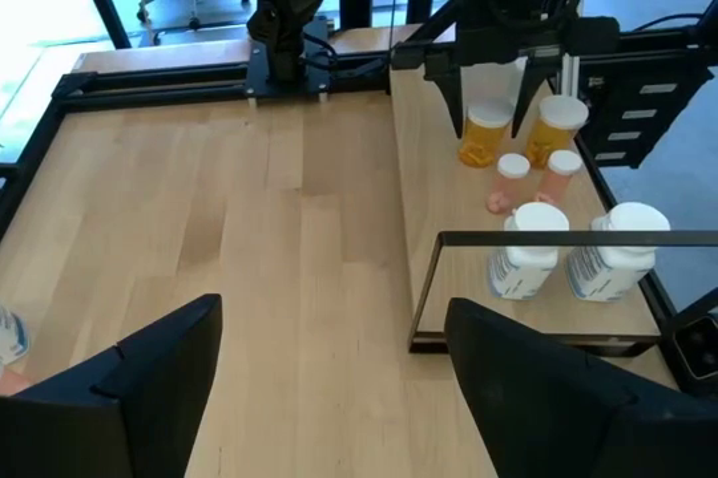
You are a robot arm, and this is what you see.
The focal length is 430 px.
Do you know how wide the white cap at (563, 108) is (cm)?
4.5
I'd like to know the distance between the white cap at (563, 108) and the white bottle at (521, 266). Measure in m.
0.197
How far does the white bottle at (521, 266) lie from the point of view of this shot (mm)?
341
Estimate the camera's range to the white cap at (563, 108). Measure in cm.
42.7
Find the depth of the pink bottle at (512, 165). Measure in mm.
393
